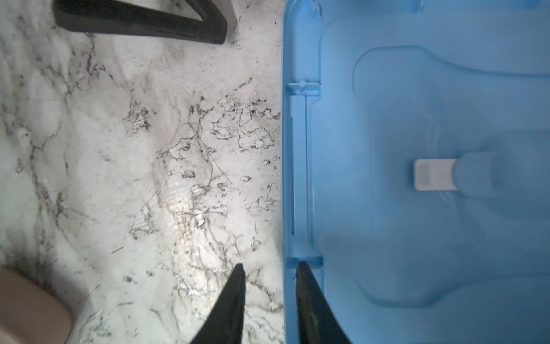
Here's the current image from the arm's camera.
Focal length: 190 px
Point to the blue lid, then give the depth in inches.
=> <416, 89>, 5 inches
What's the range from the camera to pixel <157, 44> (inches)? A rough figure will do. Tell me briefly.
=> Close to 5 inches.
